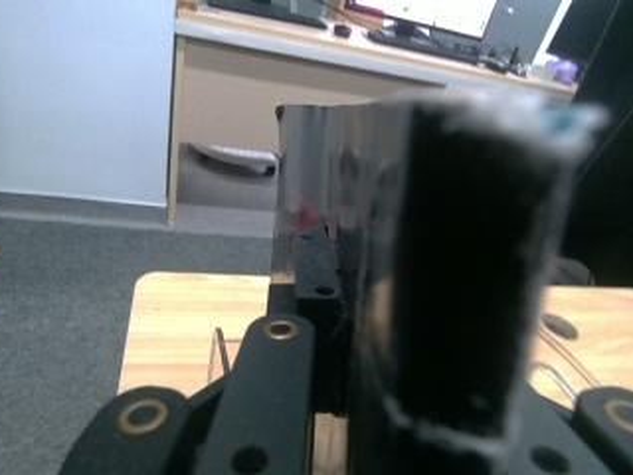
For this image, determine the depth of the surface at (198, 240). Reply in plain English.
The image puts the surface at (198, 240) at a depth of 1.57m.
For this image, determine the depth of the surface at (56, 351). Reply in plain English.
The image puts the surface at (56, 351) at a depth of 1.05m.
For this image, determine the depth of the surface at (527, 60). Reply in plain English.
The image puts the surface at (527, 60) at a depth of 1.86m.
